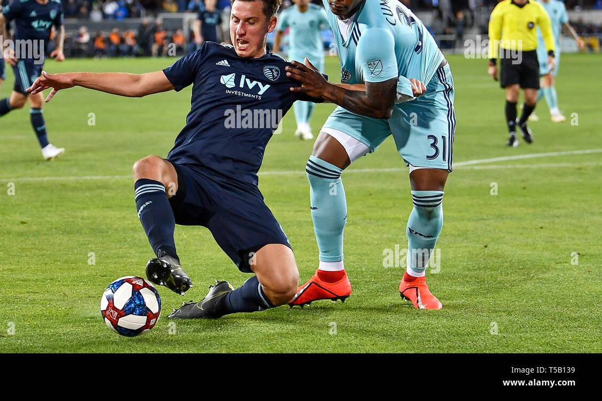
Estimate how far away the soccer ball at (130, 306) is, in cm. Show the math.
Edge pixels: (100, 307), (161, 307)
True span: about 29.9 cm
Span in pixels = 161 - 100 = 61 px
Focal length: about 910 px
Depth = focal length * true span / span in pixels = 910 * 29.9 / 61 = 446.0 cm
